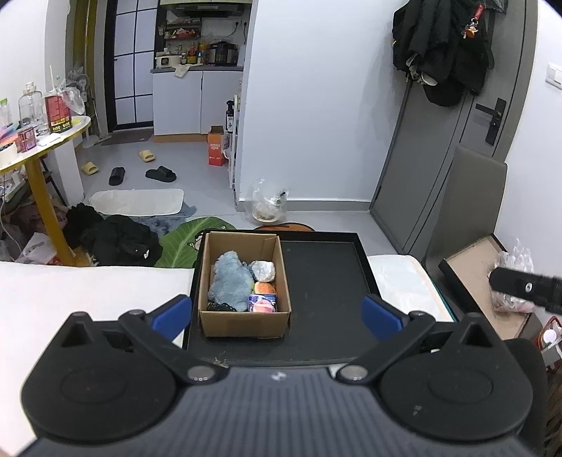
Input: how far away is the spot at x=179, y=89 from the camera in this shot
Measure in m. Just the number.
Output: 1.98
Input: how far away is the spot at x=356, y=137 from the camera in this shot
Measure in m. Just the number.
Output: 1.38
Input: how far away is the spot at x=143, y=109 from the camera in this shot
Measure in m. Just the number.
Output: 2.43
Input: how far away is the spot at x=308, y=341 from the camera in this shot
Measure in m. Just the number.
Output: 0.46
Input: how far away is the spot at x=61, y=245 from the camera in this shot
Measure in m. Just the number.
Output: 0.87
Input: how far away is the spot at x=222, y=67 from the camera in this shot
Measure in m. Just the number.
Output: 1.97
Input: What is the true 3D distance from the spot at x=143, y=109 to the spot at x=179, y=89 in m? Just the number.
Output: 0.78
